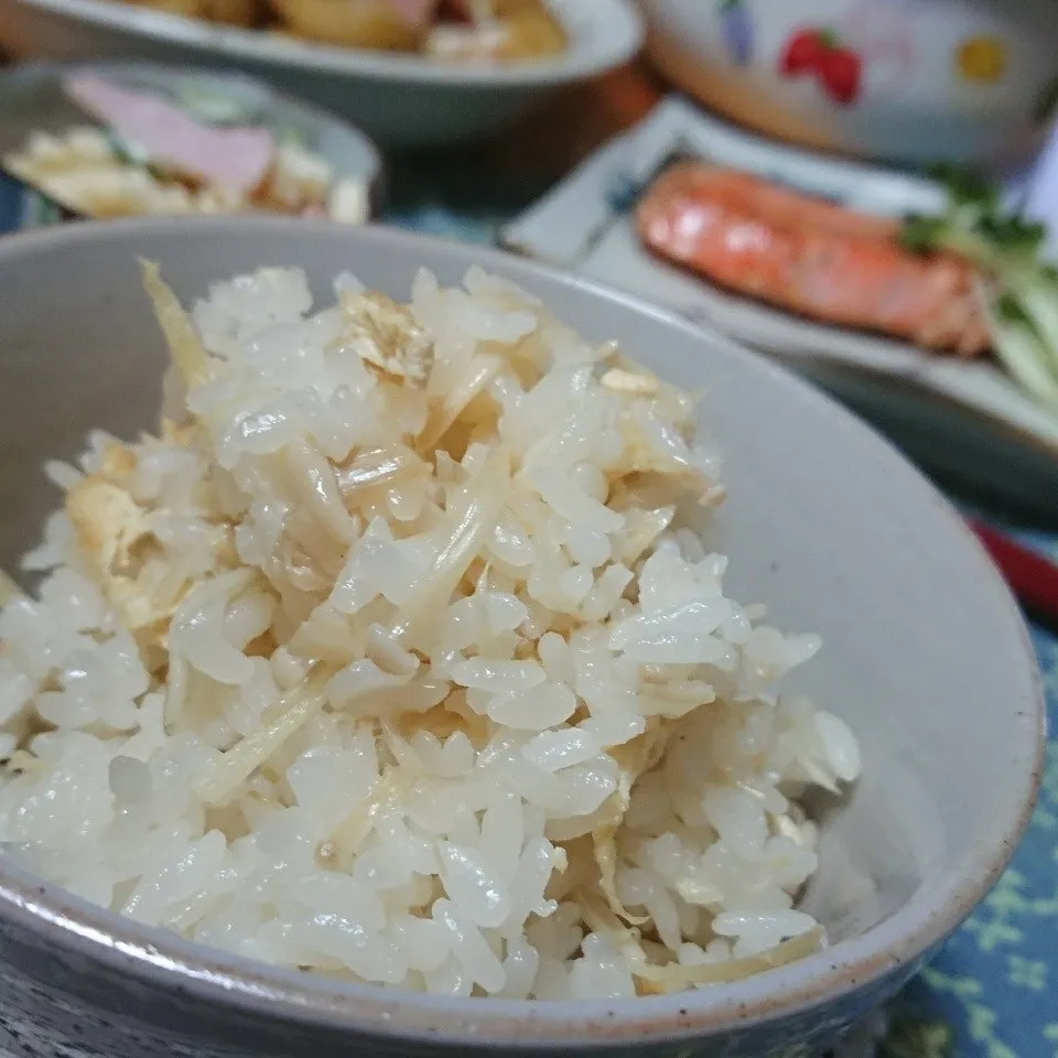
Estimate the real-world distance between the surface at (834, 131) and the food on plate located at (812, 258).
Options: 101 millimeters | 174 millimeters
101 millimeters
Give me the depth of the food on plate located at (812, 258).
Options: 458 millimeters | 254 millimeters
458 millimeters
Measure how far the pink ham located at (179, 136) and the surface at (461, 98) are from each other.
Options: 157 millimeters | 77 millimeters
77 millimeters
